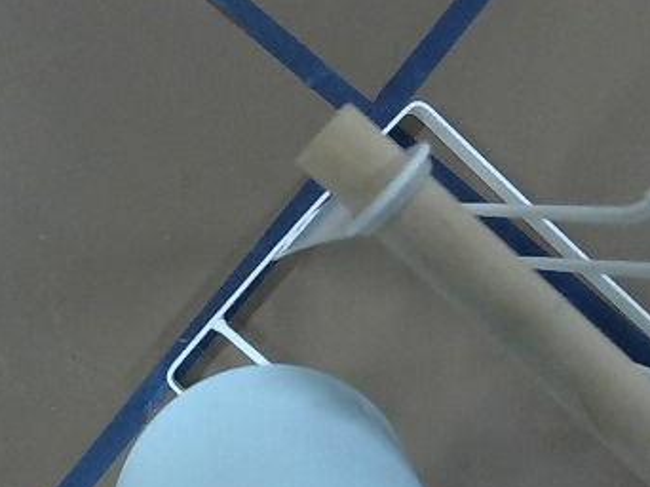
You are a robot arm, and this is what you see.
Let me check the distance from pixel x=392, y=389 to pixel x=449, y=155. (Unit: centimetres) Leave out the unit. 8.6
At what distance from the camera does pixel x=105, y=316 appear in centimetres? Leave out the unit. 30.5
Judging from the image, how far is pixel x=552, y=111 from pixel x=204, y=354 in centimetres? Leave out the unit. 15.2
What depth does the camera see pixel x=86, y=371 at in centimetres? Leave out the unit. 30.3
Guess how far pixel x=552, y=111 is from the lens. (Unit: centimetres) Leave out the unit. 33.0
